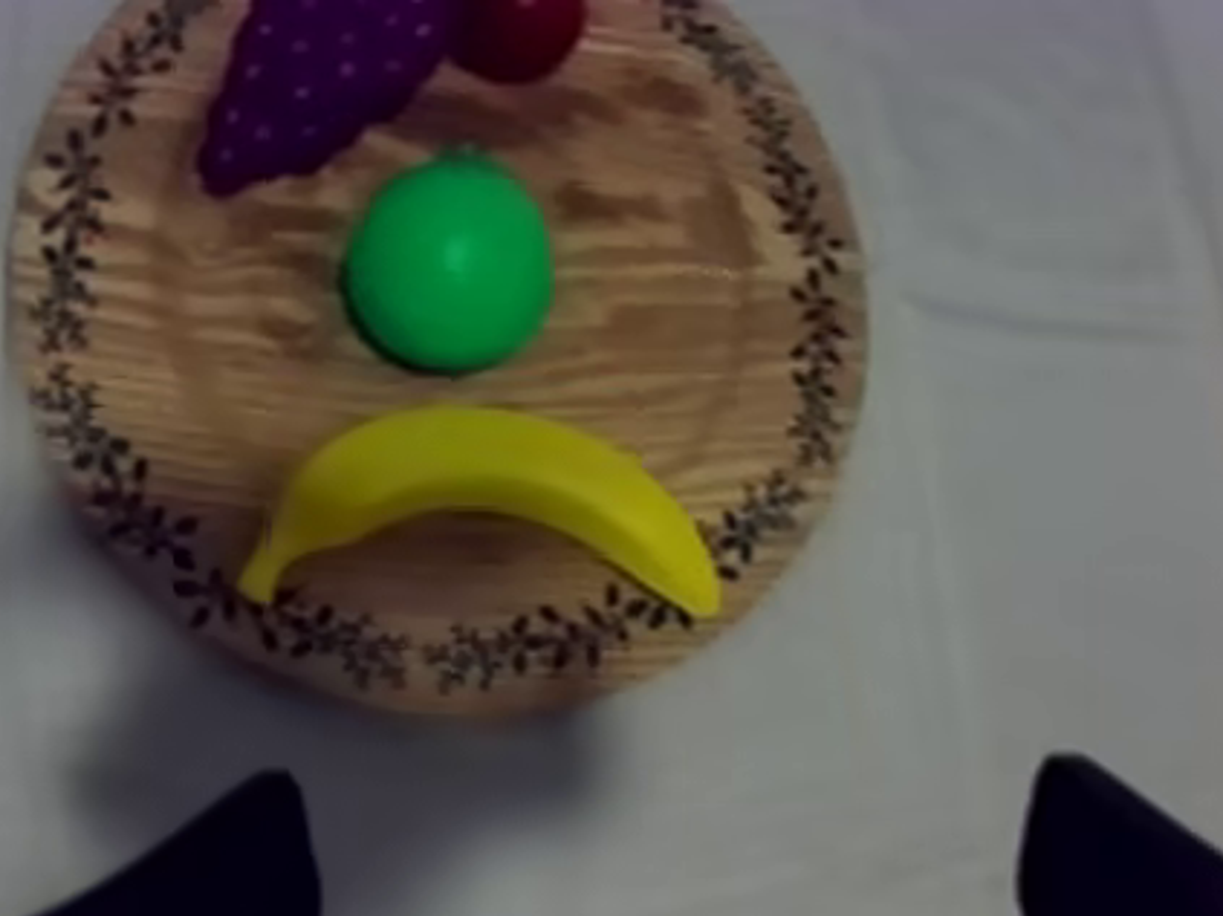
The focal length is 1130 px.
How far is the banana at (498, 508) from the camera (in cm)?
34.0
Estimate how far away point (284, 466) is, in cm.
32.8
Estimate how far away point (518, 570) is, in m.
0.352
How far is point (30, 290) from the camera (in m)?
0.290
